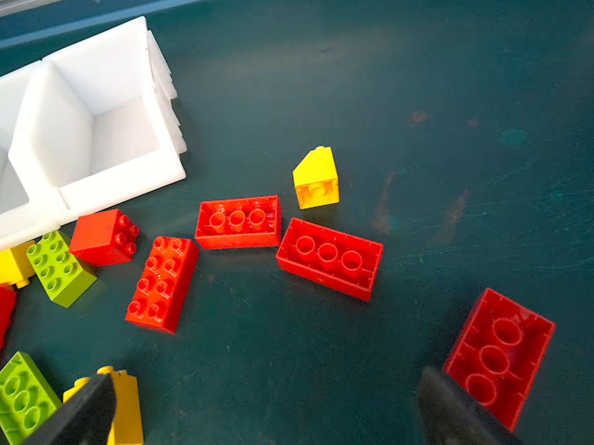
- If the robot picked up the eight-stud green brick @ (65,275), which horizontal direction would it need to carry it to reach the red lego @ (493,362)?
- right
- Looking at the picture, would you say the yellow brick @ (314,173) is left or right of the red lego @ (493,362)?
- left
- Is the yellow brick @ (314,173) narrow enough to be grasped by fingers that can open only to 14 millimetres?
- nope
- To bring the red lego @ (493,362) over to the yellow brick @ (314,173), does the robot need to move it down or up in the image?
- up
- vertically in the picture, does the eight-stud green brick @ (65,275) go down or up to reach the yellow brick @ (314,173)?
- up
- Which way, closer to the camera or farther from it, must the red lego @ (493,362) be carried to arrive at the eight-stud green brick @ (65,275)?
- farther
